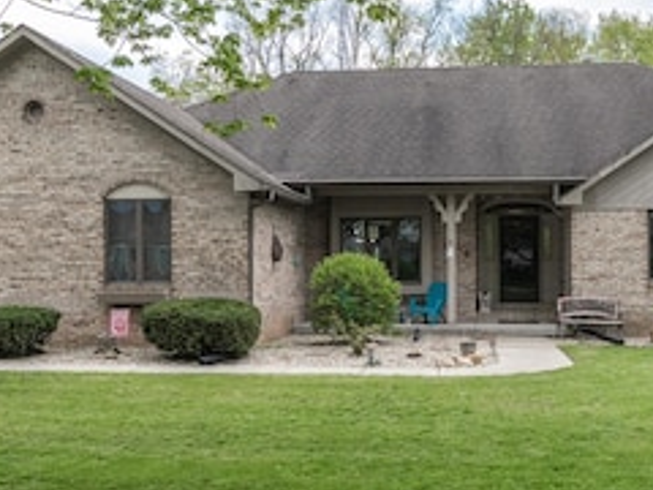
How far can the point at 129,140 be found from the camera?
15.6 m

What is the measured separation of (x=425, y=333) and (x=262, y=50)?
21.1 meters

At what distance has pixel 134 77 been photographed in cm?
1998

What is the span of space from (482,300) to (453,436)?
11.3m

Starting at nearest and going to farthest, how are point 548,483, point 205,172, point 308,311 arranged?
1. point 548,483
2. point 205,172
3. point 308,311

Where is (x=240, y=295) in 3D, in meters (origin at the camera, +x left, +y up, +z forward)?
(1.54, -0.97, 15.07)

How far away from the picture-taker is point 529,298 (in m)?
18.8

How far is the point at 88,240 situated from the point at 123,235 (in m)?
0.70

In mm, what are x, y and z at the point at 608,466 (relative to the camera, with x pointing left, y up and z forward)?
(-2443, -1912, 6380)

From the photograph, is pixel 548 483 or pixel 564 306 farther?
pixel 564 306

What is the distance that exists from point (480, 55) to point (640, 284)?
2082 centimetres

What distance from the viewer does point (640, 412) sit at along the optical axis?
8.52 meters

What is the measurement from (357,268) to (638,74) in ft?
34.7

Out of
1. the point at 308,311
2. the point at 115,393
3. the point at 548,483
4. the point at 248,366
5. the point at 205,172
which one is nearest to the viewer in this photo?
the point at 548,483

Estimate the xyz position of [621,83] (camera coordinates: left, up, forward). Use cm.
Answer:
(-799, 434, 2000)

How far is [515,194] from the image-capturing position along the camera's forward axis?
18.2 meters

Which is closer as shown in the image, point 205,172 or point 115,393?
point 115,393

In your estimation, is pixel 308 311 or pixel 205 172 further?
pixel 308 311

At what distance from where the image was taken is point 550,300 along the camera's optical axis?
61.0 feet

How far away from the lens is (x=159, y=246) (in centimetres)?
1552

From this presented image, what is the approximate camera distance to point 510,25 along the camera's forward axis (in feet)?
113

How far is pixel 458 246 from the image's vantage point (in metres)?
18.5

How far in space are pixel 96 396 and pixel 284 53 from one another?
2685 centimetres
